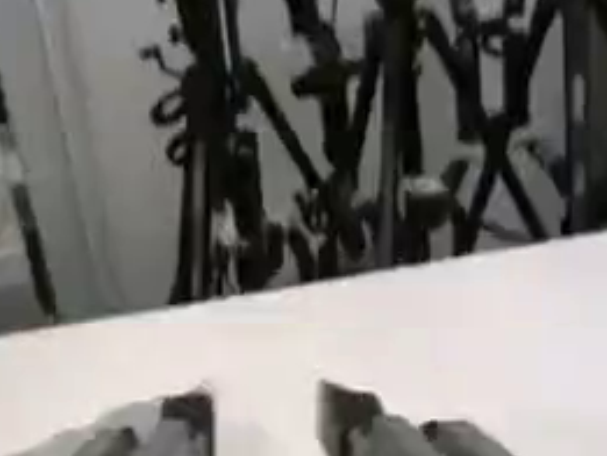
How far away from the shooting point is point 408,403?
1.220ft

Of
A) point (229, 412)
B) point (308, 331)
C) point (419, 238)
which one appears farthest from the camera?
point (419, 238)

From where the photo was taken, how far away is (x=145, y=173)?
142.4 centimetres

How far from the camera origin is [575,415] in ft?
1.138

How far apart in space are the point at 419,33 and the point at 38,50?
0.602 m

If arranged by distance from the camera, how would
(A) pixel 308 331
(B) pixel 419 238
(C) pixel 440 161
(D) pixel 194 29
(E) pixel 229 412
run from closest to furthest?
(E) pixel 229 412 < (A) pixel 308 331 < (D) pixel 194 29 < (B) pixel 419 238 < (C) pixel 440 161

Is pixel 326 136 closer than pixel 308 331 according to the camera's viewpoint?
No

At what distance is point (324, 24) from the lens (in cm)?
99.9

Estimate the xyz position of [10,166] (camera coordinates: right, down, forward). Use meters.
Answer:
(-0.288, -0.060, 0.739)

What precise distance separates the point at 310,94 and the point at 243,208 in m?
0.179

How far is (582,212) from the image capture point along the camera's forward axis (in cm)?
106.0

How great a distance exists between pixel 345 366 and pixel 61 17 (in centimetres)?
109.9

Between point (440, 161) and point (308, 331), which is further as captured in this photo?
point (440, 161)

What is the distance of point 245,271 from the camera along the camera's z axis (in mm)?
936

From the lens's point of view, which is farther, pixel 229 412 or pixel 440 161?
pixel 440 161

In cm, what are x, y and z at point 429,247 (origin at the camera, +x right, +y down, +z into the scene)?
(18.5, 3.0, 116.9)

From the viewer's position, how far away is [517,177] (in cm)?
120.7

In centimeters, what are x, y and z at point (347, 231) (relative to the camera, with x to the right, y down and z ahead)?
(5.8, 0.5, 106.2)

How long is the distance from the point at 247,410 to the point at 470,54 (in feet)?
2.894

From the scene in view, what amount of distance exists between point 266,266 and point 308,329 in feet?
1.623

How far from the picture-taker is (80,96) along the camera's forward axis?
135.3 cm

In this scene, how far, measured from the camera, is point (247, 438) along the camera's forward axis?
1.178 ft

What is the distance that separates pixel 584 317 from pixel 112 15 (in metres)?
1.136
